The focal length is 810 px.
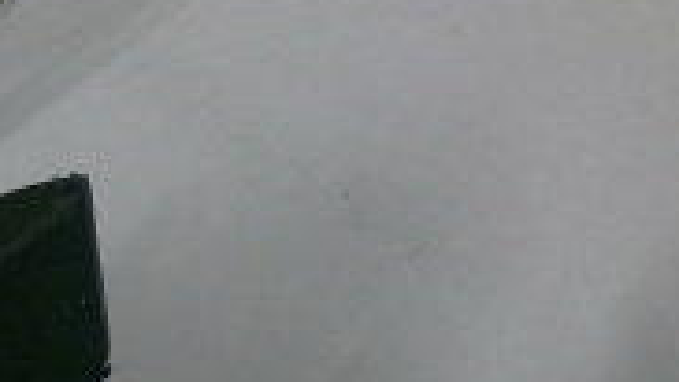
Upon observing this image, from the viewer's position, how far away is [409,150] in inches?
6.44

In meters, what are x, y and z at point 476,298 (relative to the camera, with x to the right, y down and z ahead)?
(0.025, 0.019, 0.145)

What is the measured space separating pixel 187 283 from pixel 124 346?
0.015 meters

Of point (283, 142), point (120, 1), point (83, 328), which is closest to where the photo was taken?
point (83, 328)

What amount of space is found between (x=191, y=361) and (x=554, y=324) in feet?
0.207

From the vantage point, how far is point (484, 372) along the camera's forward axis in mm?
137

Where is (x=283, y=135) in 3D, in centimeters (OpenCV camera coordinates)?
(-1.1, -1.2, 16.7)

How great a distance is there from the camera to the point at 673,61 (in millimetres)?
178

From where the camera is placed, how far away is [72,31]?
184mm

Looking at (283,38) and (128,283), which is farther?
(283,38)

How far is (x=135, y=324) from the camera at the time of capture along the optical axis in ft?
0.470

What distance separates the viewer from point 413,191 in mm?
158

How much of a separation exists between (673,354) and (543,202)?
3.7 centimetres

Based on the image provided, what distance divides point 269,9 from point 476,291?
8.4cm

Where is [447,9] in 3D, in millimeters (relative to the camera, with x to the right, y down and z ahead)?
(26, -43, 187)

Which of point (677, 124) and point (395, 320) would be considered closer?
point (395, 320)

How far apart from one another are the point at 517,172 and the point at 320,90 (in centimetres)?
4.5

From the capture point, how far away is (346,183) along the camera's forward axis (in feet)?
0.523

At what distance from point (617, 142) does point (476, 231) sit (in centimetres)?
3.9

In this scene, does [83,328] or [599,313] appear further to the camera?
[599,313]

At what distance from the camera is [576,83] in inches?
6.84

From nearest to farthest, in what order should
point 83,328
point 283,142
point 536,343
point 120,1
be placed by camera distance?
point 83,328
point 536,343
point 283,142
point 120,1

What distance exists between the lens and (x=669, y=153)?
16.2cm
